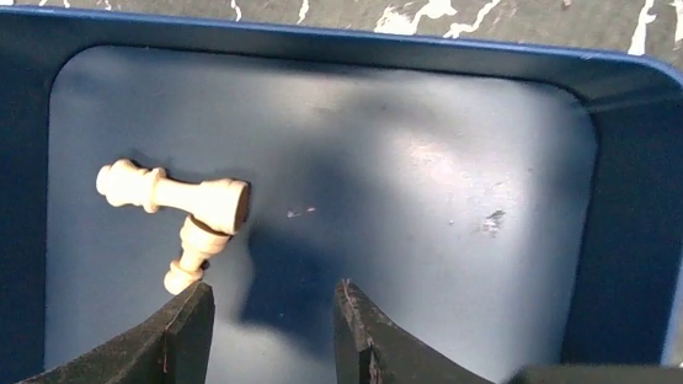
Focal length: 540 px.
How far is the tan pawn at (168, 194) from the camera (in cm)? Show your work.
Physical span ≈ 5.1 cm
Endpoints: (96, 180), (248, 210)
Apparent span = √((248 − 96)² + (210 − 180)²) = 155 px
Depth = focal length × physical span ÷ apparent span = 540 × 5.1 ÷ 155 = 17.8 cm
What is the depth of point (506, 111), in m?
0.170
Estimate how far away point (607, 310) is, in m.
0.154
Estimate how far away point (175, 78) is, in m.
0.178
